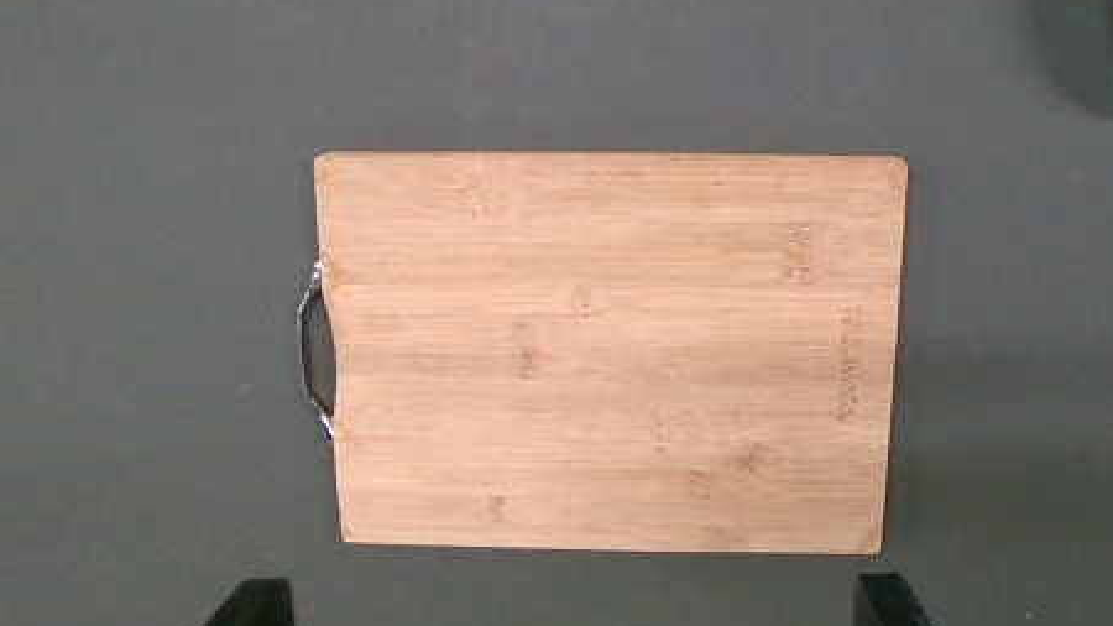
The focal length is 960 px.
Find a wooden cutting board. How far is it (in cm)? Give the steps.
Position in the image: (599, 350)
Edges: (334, 347), (893, 356)
Span in pixels = √((893 - 334)² + (356 - 347)²) = 559 px
Real span ≈ 32.6 cm
Depth = focal length × real span / span in pixels = 960 × 32.6 / 559 = 56.0 cm
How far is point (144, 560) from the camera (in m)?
0.605
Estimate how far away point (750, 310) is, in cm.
54.9
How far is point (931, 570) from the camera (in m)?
0.591
